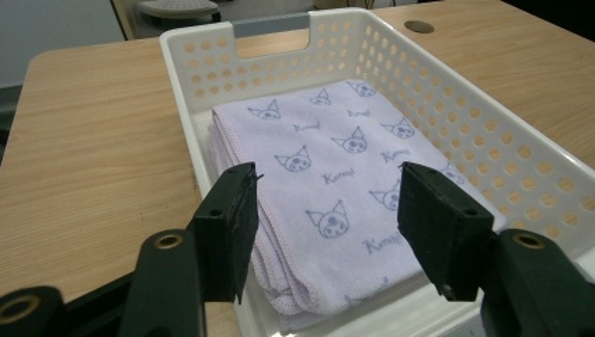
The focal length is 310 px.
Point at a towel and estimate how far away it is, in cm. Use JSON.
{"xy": [327, 138], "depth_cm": 26.0}
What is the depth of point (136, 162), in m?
0.272
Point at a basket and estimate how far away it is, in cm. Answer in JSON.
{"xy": [529, 177], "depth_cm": 20.3}
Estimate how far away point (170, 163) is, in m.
0.272
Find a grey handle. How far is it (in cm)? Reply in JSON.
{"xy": [250, 27], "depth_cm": 28.8}
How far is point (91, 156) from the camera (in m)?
0.274
